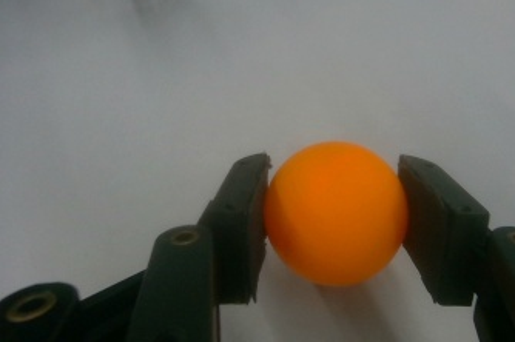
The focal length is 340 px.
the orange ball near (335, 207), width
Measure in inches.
1.4 in
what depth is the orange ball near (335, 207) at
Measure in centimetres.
7.5 cm
